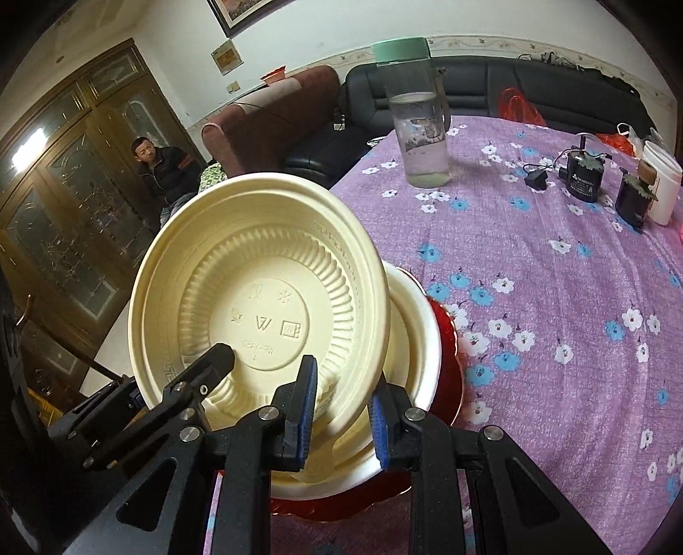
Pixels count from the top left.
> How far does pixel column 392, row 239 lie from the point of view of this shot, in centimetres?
It's 28.5 cm away.
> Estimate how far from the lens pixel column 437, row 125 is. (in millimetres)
258 mm from the camera.
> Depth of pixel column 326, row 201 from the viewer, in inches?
Roughly 4.4 in from the viewpoint.
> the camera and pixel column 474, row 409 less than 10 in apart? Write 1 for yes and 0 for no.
1
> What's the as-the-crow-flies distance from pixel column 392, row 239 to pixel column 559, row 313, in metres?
Estimated: 0.194 m.
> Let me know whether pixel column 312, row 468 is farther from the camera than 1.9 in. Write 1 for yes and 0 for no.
1
